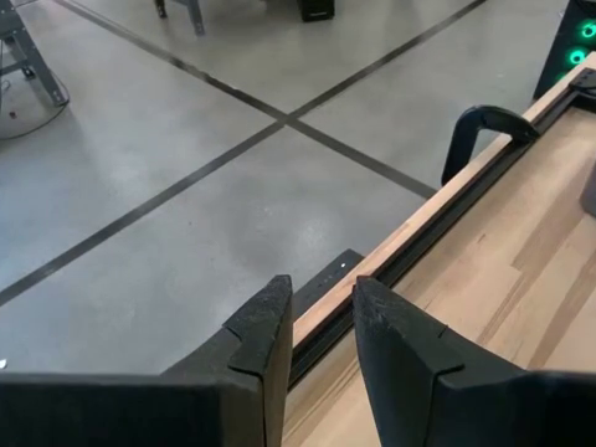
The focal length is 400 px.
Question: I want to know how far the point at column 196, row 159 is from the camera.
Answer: 202 centimetres

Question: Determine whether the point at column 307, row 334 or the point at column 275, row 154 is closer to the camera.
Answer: the point at column 307, row 334

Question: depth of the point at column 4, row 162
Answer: 217 centimetres

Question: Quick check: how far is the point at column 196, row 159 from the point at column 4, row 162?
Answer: 112 centimetres

